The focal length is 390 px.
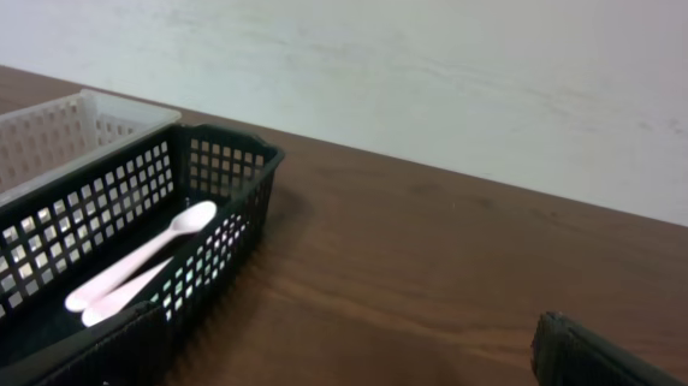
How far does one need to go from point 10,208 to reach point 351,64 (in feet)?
1.38

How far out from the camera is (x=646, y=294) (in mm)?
398

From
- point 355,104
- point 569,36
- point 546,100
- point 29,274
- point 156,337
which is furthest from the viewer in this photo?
point 355,104

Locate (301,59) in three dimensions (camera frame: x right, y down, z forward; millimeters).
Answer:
(-61, -191, 560)

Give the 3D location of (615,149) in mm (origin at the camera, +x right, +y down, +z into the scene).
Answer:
(361, -58, 512)

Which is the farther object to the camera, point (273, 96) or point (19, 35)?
point (19, 35)

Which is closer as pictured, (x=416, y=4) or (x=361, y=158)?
(x=416, y=4)

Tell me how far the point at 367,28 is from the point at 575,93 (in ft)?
0.92

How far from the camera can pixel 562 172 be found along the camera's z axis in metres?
0.54

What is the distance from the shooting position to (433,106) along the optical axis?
21.42 inches

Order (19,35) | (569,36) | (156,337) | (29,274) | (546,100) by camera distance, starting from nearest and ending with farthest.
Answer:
(156,337)
(29,274)
(569,36)
(546,100)
(19,35)

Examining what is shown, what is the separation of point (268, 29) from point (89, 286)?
41.2 cm

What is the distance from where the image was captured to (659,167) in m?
0.51

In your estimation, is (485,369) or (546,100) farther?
(546,100)

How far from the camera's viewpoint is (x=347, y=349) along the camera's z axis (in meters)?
0.29

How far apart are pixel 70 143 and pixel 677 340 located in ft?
2.01

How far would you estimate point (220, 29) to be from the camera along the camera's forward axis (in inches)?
22.44

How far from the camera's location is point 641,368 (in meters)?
0.07

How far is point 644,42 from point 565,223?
0.759ft

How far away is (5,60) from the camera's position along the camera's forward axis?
2.286ft

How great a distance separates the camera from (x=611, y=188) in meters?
0.54

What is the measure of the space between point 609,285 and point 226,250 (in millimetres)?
385

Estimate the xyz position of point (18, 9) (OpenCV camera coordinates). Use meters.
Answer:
(-0.534, -0.302, 0.642)
